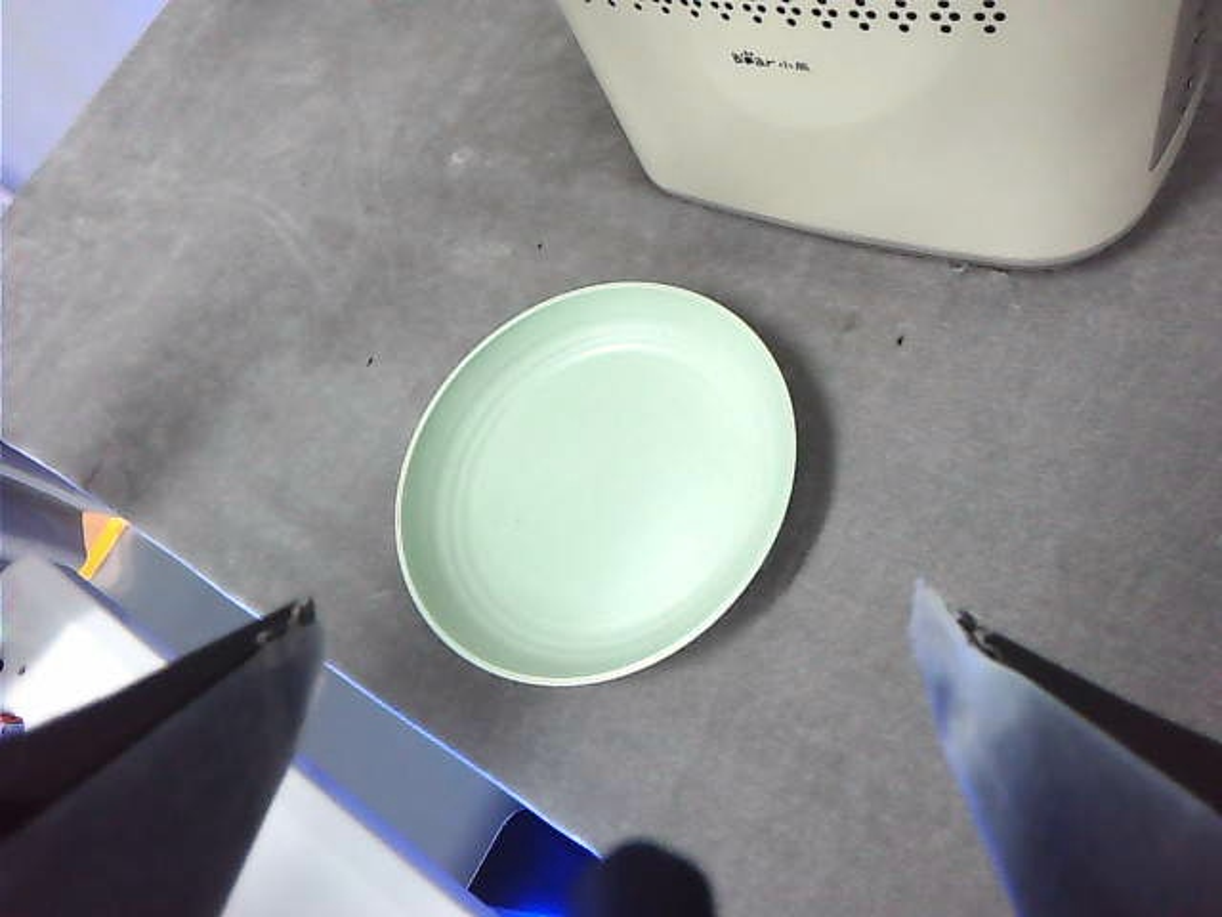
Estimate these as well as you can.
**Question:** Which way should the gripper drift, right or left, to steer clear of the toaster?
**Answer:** left

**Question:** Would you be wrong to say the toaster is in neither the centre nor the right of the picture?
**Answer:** yes

